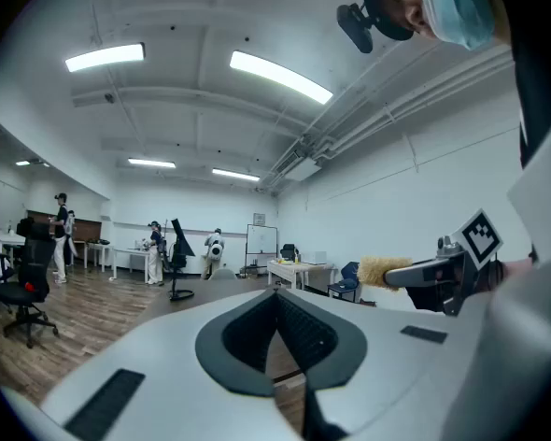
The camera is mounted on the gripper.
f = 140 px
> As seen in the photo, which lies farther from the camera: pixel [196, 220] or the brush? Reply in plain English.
My answer is pixel [196, 220].
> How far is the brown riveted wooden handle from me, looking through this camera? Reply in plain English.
I can't find the brown riveted wooden handle in this picture.
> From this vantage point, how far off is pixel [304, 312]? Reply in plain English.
Somewhere near 0.2 feet.
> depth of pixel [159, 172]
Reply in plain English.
Estimated at 11.1 feet.
